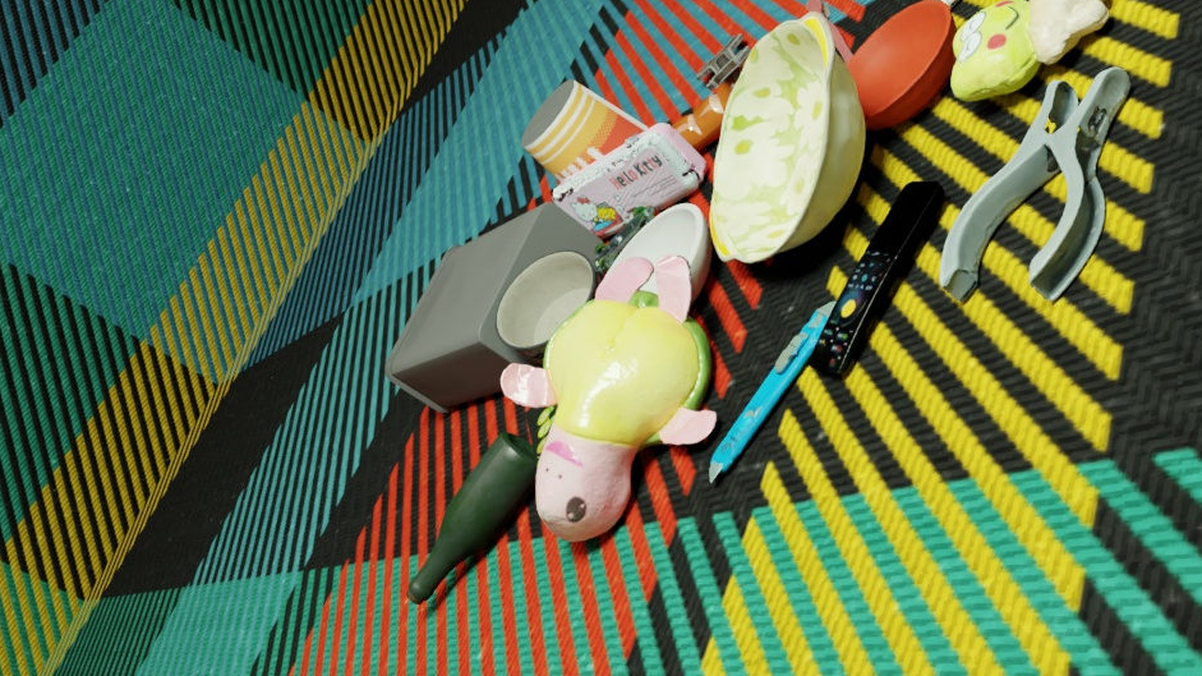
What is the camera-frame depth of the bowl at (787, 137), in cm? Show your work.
Edge pixels: (809, 11), (768, 260)
Actual size across the view ≈ 19.8 cm
Size in the image = √((809 − 768)² + (260 − 11)²) = 252 px
Focal length ≈ 1170 px
Depth = focal length × actual size ÷ size in the image = 1170 × 19.8 ÷ 252 = 91.9 cm
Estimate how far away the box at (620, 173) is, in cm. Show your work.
Edge pixels: (573, 218), (691, 146)
Actual size across the view ≈ 14.4 cm
Size in the image = √((691 − 573)² + (218 − 146)²) = 138 px
Depth = focal length × actual size ÷ size in the image = 1170 × 14.4 ÷ 138 = 122.1 cm
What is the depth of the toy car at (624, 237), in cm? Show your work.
Edge pixels: (650, 207), (595, 272)
Actual size across the view ≈ 8.6 cm
Size in the image = √((650 − 595)² + (272 − 207)²) = 85 px
Depth = focal length × actual size ÷ size in the image = 1170 × 8.6 ÷ 85 = 118.4 cm
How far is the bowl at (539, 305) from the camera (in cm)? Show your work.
Edge pixels: (582, 254), (505, 343)
Actual size across the view ≈ 11.5 cm
Size in the image = √((582 − 505)² + (343 − 254)²) = 118 px
Depth = focal length × actual size ÷ size in the image = 1170 × 11.5 ÷ 118 = 114.0 cm
